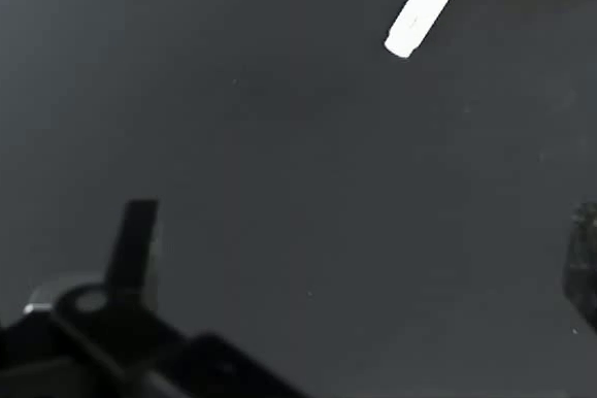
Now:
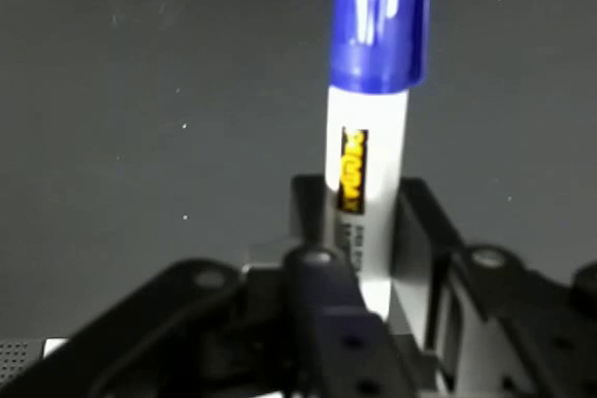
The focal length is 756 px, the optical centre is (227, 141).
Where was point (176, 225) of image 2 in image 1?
[572, 341]
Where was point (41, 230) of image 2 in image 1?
[450, 361]
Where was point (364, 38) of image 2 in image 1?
moved
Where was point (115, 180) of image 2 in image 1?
[524, 302]
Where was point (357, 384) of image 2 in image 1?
on the gripper
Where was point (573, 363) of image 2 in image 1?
on the gripper
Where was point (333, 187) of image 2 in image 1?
moved
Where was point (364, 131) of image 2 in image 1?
out of view
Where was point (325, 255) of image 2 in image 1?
on the gripper
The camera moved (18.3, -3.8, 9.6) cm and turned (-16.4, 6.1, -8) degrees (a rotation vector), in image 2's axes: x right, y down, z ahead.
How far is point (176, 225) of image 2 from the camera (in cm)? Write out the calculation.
Match in image 1: (572, 341)
Lens distortion: small
With the camera's turn undone = (572, 341) rotated by (16.4, -6.1, 8) degrees = (454, 154)
Shift in x = 454 − 176 = 278 px
Pixels from centre = 454 − 227 = 227 px
Depth = (focal length × move right − pixels from centre × move ahead) / shift = (756 × 18.3 − 227 × 9.6) / 278 = (13834.8 − 2179.2) / 278 = 11655.6 / 278 = 41.9 cm
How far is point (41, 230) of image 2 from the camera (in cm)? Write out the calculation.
Match in image 1: (450, 361)
Lens distortion: small
With the camera's turn undone = (450, 361) rotated by (16.4, -6.1, 8) degrees = (341, 158)
Shift in x = 341 − 41 = 300 px
Pixels from centre = 341 − 227 = 114 px
Depth = (focal length × move right − pixels from centre × move ahead) / shift = (756 × 18.3 − 114 × 9.6) / 300 = (13834.8 − 1094.4) / 300 = 12740.4 / 300 = 42.5 cm
